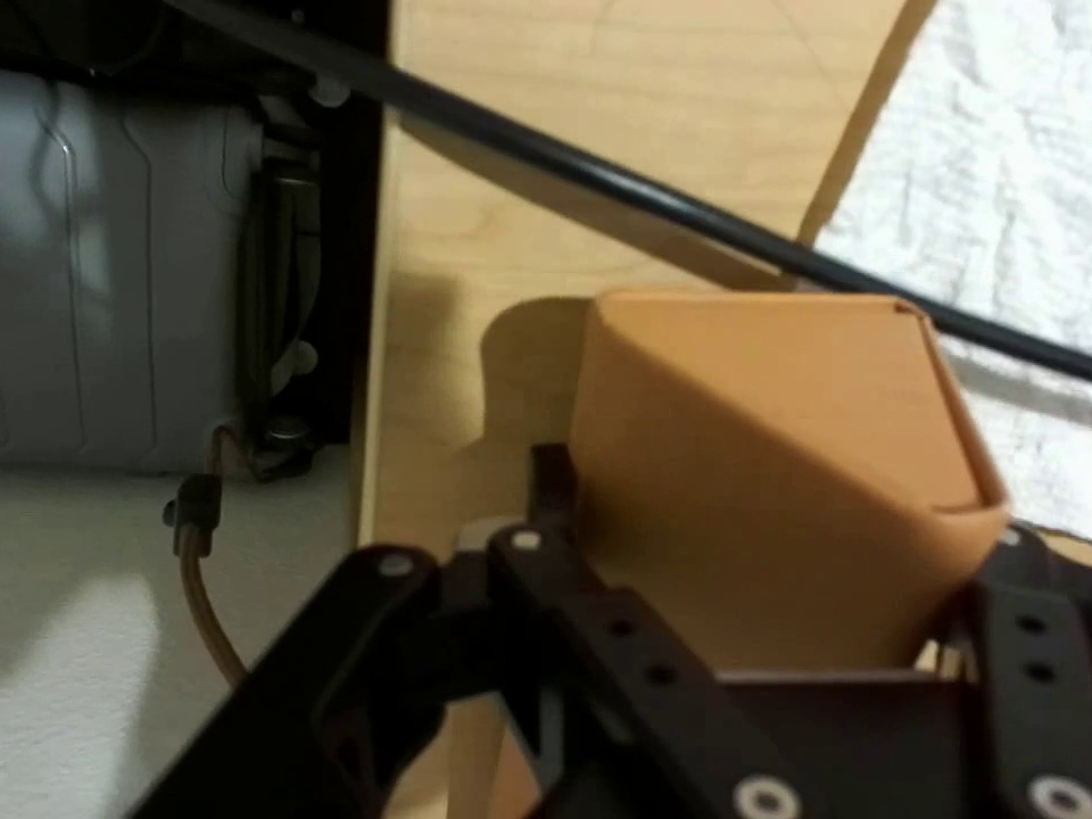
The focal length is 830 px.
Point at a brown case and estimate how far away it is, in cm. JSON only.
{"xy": [783, 448], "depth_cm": 12.0}
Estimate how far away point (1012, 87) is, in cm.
16.4
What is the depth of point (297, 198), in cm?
76.0
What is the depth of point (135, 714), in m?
0.63
